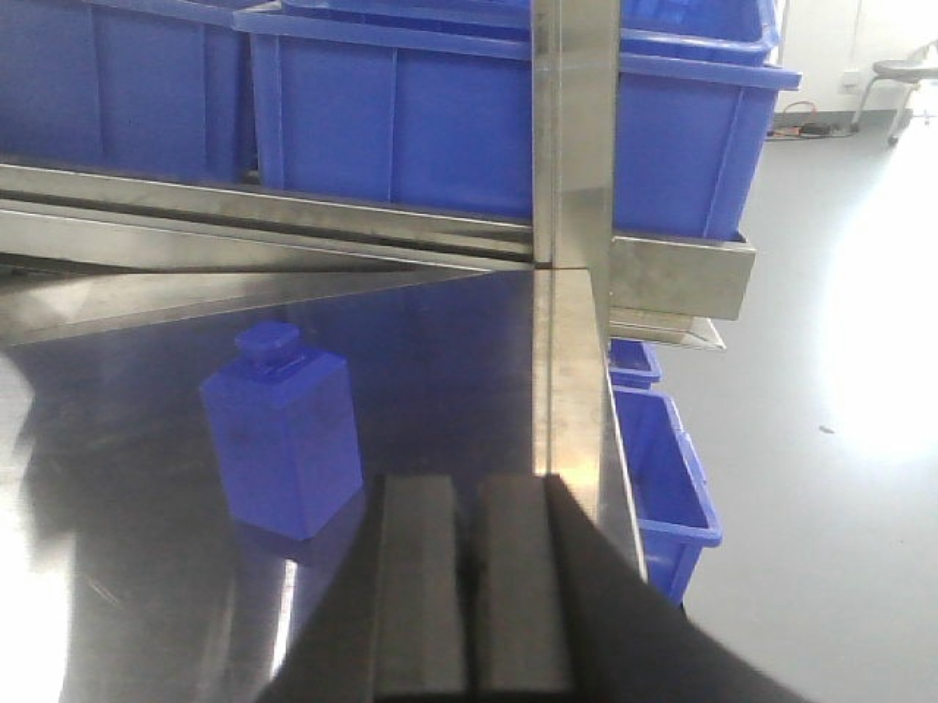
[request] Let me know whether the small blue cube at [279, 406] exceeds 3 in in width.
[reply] nope
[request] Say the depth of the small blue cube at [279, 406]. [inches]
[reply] 11.5 in
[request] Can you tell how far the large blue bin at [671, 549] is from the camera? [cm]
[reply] 97.7 cm
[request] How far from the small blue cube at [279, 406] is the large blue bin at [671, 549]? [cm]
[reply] 81.3 cm
